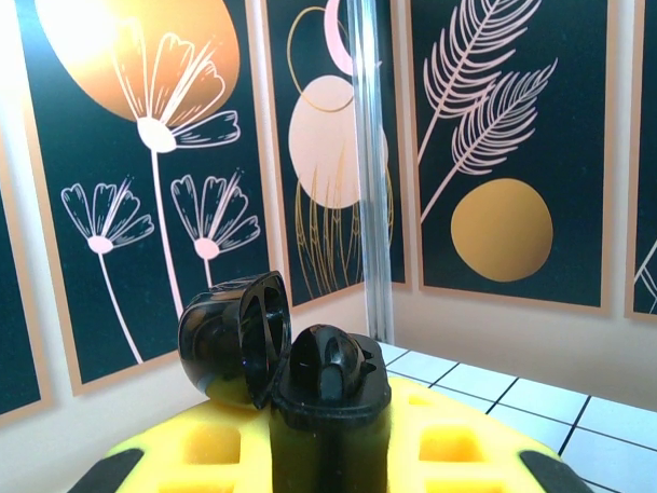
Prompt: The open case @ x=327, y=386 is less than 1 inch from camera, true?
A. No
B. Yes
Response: A.

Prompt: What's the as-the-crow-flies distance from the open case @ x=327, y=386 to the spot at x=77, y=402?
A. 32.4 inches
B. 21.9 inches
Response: B.

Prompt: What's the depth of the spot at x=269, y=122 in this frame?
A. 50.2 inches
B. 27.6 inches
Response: B.

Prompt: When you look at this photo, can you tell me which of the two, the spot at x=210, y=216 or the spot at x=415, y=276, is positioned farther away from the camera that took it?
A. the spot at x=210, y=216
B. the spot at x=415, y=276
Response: B.

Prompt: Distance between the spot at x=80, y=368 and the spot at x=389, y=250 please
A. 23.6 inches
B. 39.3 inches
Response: A.

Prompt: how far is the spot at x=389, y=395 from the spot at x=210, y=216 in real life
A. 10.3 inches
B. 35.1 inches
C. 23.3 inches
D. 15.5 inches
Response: C.

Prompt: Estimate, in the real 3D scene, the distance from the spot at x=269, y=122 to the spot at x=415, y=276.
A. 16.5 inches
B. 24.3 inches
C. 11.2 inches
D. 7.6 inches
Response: A.

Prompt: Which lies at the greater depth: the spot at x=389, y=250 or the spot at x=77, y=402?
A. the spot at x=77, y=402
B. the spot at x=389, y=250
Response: B.

